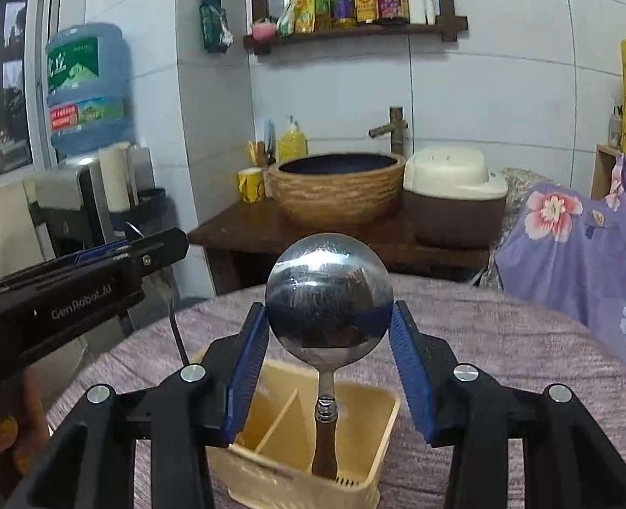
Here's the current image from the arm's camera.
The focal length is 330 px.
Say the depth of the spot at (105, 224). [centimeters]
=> 77.4 centimeters.
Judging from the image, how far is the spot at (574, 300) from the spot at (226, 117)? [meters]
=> My estimate is 1.114 meters.
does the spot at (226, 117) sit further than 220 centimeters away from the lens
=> No.
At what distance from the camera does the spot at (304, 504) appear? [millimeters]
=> Somewhere near 171 millimeters.
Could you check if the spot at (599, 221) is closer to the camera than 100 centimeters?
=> Yes.
